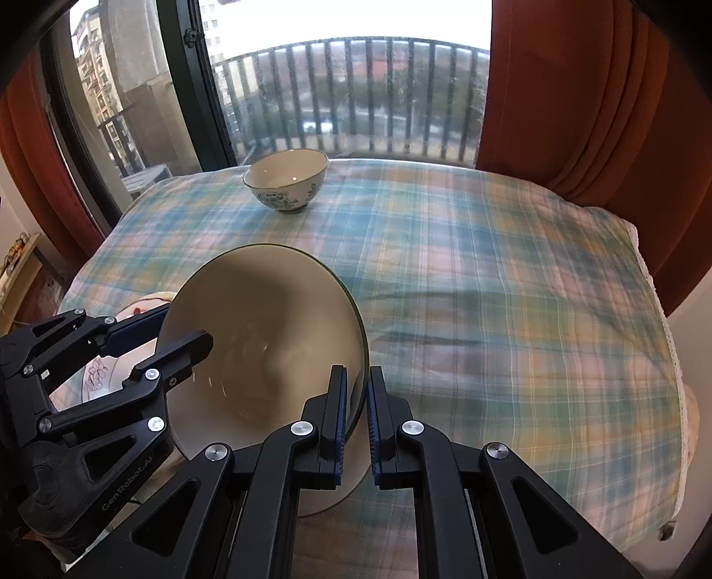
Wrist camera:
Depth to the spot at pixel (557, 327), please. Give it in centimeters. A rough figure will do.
The camera is 26 centimeters from the spot at pixel (557, 327).
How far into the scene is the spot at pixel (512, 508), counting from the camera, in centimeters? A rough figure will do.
That's 4 centimeters.
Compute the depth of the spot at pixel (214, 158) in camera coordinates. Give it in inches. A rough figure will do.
Roughly 24 inches.
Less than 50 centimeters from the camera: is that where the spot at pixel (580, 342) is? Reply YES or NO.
YES
